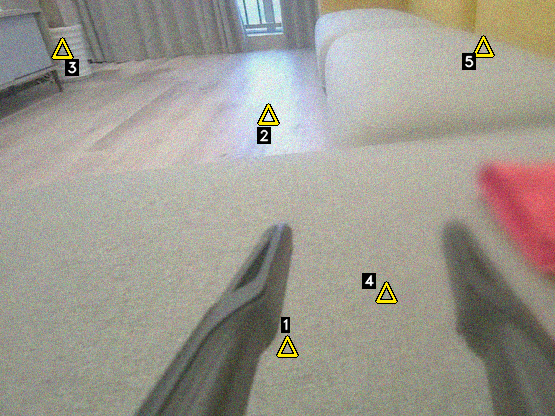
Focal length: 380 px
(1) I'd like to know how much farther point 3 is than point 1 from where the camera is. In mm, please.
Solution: 2694 millimetres
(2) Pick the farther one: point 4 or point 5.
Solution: point 5
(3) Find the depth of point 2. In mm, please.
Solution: 1827 millimetres
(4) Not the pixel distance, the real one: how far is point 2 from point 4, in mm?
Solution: 1690 millimetres
